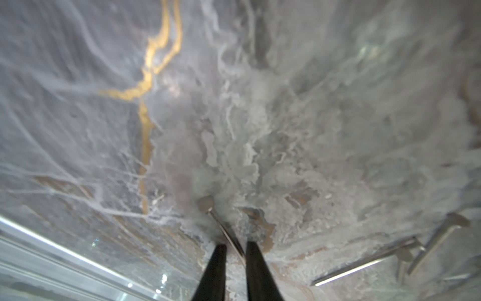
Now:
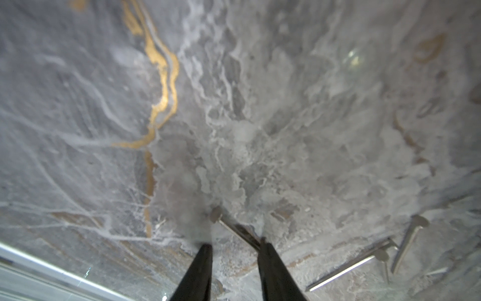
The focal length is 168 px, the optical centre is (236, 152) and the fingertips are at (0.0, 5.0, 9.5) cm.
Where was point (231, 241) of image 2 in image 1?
[237, 225]
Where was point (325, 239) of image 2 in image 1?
[342, 232]
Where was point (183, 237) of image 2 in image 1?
[183, 217]
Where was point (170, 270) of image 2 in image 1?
[168, 252]
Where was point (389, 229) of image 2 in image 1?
[417, 227]
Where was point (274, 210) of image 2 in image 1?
[290, 193]
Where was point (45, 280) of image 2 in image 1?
[36, 252]
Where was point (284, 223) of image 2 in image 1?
[299, 210]
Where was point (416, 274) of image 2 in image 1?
[433, 278]
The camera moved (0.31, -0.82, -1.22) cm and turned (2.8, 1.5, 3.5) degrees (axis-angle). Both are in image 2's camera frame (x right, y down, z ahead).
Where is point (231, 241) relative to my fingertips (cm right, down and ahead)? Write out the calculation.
Same point in image 1: (237, 225)
Lens distortion: small
With the camera's turn undone = (237, 225) rotated by (-2.8, -1.5, -3.5) degrees = (237, 235)
Parallax in x = 237 − 231 = 6 px, too small to triangulate
Estimated depth ≈ 9.4 cm
Right of the camera ≈ -0.3 cm
Down from the camera ≈ 4.6 cm
Offset = (right, down, depth) − fingertips = (-0.3, 4.6, 9.4) − (0.0, 5.0, 9.5) = (-0.3, -0.4, -0.1) cm
Between the fingers? yes
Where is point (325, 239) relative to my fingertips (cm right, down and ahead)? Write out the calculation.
Same point in image 1: (342, 232)
Lens distortion: small
With the camera's turn undone = (342, 232) rotated by (-2.8, -1.5, -3.5) degrees = (343, 234)
Parallax in x = 343 − 325 = 18 px
Pixels from centre = 343 − 236 = 107 px
Depth = (focal length × move right − pixels from centre × move ahead) ÷ parallax = (168 × 0.31 − 107 × (-1.22)) ÷ 18 = (52.08 − (-130.54)) ÷ 18 = 182.62 ÷ 18 = 10.1 cm
Right of the camera ≈ 5.3 cm
Down from the camera ≈ 4.9 cm
Offset = (right, down, depth) − fingertips = (5.3, 4.9, 10.1) − (0.0, 5.0, 9.5) = (5.3, -0.1, 0.6) cm
Between the fingers? no
